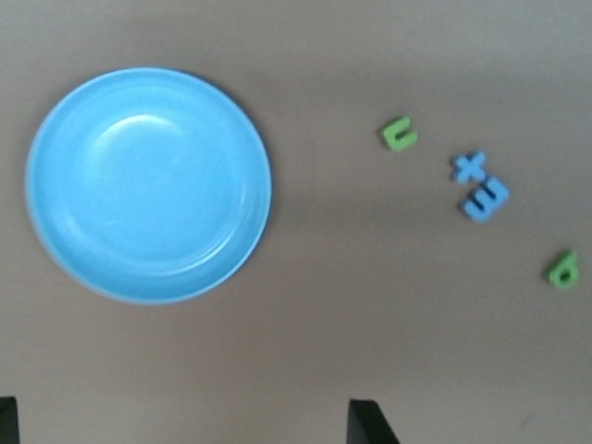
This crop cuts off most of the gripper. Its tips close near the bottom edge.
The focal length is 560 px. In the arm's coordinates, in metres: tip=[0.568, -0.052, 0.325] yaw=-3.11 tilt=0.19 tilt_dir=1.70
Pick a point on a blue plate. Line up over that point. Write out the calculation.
Blue plate: at (149, 183)
Where the gripper would land: (198, 188)
Gap right in the picture ≈ -0.041 m
Gap up in the picture ≈ 0.005 m
Picture right, in the arm's axes = (cos(yaw), sin(yaw)) = (cos(-3.11), sin(-3.11)) = (-1.000, -0.032)
Picture up, in the arm's axes = (-sin(yaw), cos(yaw)) = (0.032, -1.000)
Move = gap right × picture right + gap up × picture up = -0.041 × (-1.000, -0.032) + 0.005 × (0.032, -1.000) = (0.041, -0.004) m
Target = tip + move = (0.568, -0.052) + (0.041, -0.004) = (0.609, -0.056) m
Distance to move = √(0.041² + (-0.004)²) = 0.041 m
Already lined up (within 0.02 m)? 0.041 ≥ 0.02, so no
